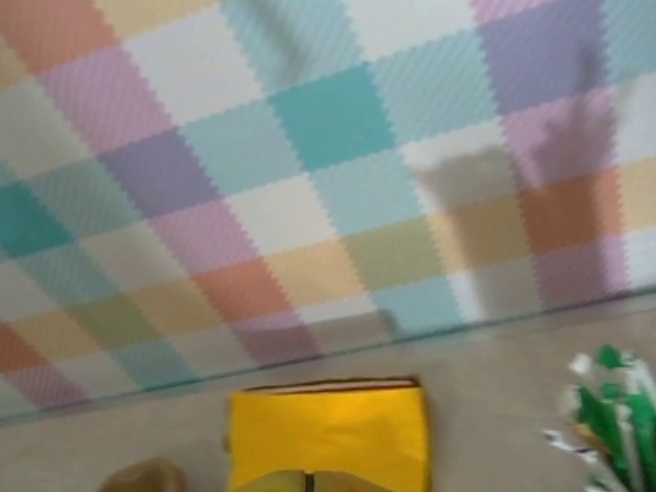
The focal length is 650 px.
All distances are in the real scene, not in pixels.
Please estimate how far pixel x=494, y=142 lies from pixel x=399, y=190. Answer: ~9.6 centimeters.
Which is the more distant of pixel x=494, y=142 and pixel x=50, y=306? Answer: Pixel x=50, y=306.
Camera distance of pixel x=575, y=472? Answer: ~58.9 centimeters.
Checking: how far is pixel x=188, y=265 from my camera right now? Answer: ~69.6 centimeters.
